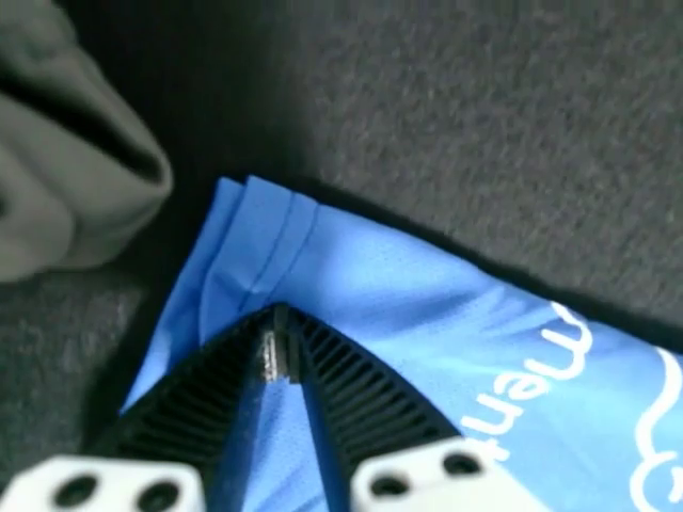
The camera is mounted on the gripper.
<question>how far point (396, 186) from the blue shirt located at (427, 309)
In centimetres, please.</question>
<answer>3.6 cm.</answer>
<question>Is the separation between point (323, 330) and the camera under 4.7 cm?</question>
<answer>No.</answer>
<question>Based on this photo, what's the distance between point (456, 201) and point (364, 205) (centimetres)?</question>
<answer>2.6 cm.</answer>
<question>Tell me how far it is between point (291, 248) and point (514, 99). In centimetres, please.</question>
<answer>7.3 cm.</answer>
